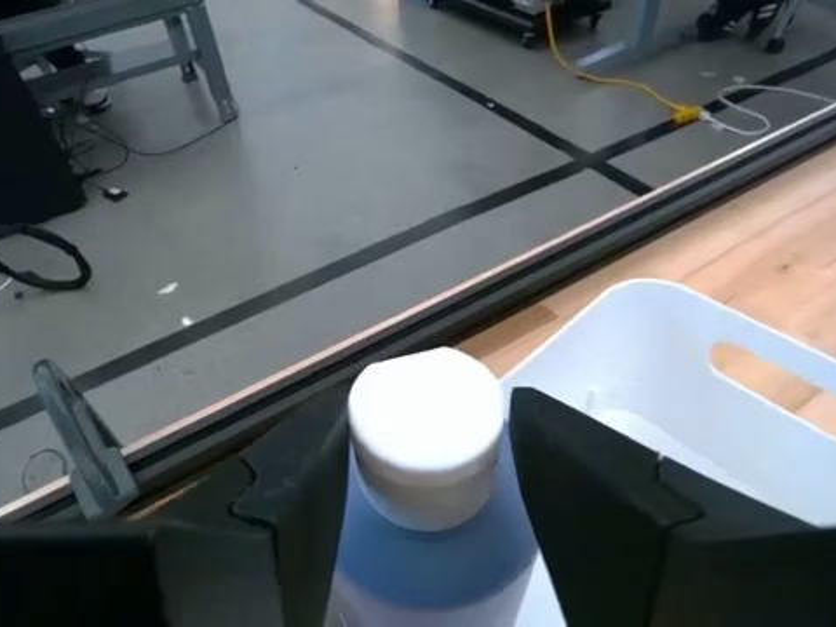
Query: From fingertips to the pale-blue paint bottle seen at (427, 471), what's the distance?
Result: about 1.0 inches
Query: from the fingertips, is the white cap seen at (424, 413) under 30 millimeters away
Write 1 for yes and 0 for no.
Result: 1
